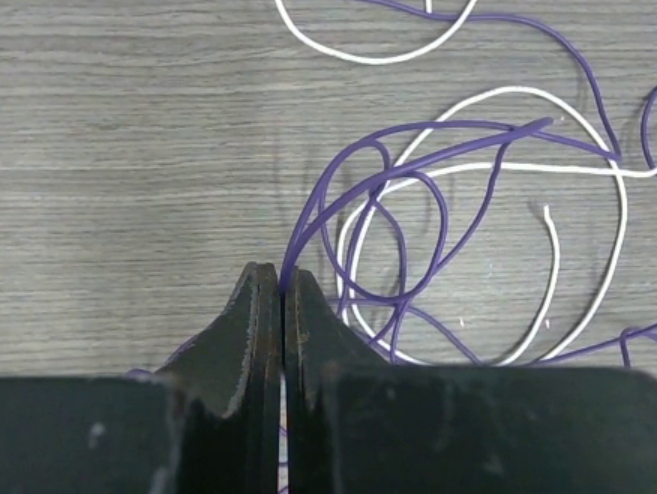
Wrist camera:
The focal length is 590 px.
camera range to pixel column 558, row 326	0.234 m
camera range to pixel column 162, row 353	0.209 m
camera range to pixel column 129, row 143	0.198 m
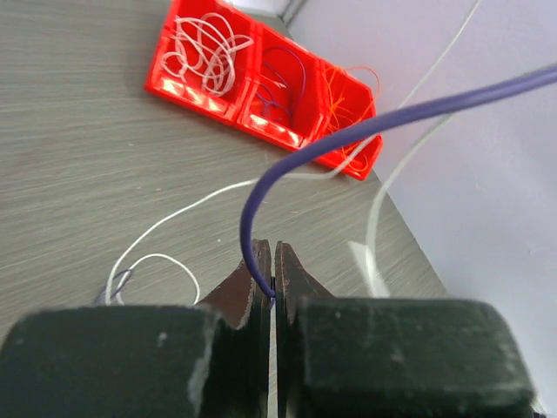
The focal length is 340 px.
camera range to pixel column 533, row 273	0.556 m
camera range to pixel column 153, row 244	0.359 m
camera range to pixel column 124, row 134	0.399 m
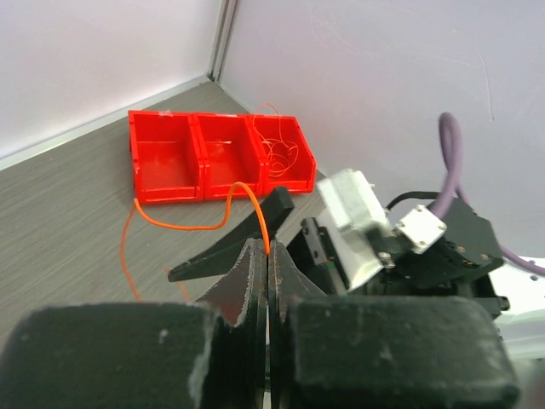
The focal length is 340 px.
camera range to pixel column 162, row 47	0.710 m
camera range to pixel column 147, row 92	0.767 m
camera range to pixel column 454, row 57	0.570 m
